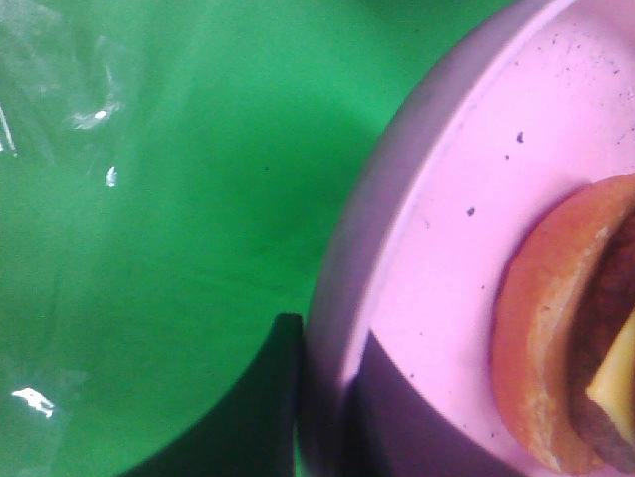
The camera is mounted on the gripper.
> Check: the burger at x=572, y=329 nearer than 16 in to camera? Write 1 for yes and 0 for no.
1
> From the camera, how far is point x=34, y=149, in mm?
The depth is 203 mm.
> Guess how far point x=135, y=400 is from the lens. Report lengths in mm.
Roughly 262 mm.
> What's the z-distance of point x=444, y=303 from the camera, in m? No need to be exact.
0.15 m.
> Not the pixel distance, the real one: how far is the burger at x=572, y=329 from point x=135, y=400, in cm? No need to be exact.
Looks like 21 cm.
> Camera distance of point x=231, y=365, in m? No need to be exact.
0.29 m, roughly.
